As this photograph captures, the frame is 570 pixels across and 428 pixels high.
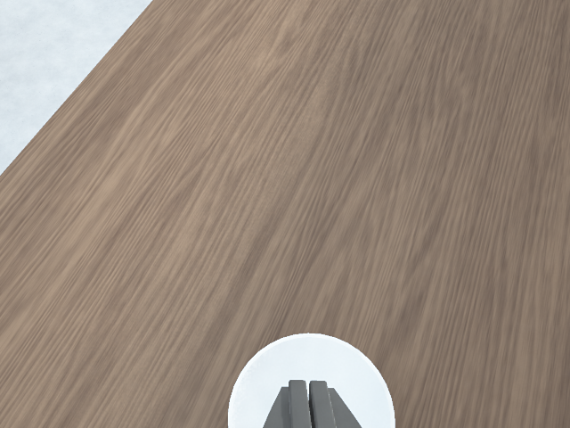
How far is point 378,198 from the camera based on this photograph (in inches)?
19.69

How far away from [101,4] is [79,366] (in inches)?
60.60

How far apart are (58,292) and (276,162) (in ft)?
0.785

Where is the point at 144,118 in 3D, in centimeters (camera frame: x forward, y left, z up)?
(55.6, 15.4, 10.5)

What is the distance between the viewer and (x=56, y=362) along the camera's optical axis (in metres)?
0.415

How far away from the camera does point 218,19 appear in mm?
644

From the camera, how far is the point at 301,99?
570 millimetres

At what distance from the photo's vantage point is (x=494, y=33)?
2.065 ft

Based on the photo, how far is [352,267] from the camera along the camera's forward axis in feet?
1.512

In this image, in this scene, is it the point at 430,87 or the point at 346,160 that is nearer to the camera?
the point at 346,160

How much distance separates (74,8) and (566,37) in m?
1.513

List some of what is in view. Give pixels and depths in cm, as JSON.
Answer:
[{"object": "bowl", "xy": [311, 366], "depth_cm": 40.2}]

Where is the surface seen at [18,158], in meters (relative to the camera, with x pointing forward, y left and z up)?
(0.526, 0.277, 0.058)

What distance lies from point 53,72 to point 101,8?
0.306 meters

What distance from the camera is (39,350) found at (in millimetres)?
420

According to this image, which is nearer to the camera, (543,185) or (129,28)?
(543,185)

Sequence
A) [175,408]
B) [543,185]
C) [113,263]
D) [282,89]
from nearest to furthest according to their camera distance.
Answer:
[175,408] < [113,263] < [543,185] < [282,89]

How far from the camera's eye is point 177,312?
43.8 centimetres
